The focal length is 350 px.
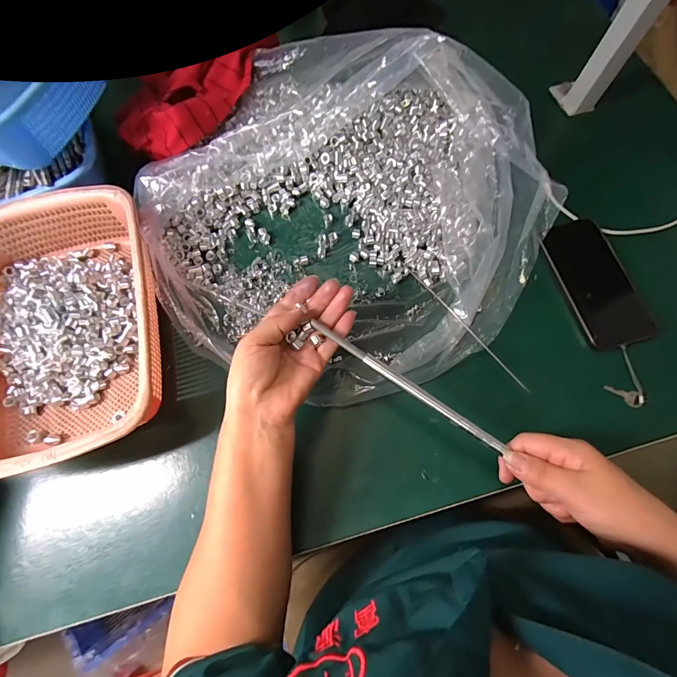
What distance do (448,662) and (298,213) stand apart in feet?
1.498

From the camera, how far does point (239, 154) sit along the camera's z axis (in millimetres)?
460

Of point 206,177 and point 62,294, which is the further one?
point 206,177

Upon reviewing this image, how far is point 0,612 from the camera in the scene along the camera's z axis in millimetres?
334

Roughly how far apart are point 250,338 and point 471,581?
23.3 cm

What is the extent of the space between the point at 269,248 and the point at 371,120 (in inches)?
8.42

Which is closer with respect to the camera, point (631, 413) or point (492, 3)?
point (631, 413)

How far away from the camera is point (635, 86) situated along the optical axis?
0.475 metres

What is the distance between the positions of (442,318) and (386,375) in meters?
0.124

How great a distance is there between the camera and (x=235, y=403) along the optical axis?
300 mm

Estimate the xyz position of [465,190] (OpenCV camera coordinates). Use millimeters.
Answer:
(158, -183, 437)

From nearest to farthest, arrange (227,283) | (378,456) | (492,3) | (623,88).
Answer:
(378,456)
(227,283)
(623,88)
(492,3)

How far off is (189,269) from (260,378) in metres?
0.216

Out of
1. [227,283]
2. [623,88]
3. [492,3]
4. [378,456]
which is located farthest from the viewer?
[492,3]

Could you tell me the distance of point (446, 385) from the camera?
1.313ft

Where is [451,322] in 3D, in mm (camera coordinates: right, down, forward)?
(130, -19, 406)

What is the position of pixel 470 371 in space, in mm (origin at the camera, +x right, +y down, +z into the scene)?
(147, 37, 395)

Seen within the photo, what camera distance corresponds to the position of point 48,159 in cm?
39.7

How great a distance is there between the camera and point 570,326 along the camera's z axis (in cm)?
40.8

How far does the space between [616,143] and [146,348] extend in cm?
66.9

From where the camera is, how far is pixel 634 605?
19.4 centimetres

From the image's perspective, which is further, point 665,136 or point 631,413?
point 665,136

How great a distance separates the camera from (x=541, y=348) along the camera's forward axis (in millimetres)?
397
